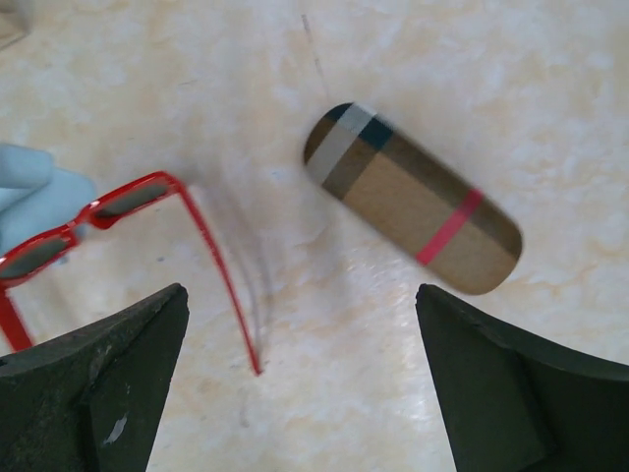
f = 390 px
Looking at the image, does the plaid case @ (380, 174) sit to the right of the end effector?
yes

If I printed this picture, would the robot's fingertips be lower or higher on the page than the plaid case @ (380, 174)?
lower

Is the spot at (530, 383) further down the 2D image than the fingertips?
yes

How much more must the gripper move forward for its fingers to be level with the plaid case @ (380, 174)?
4.1 in

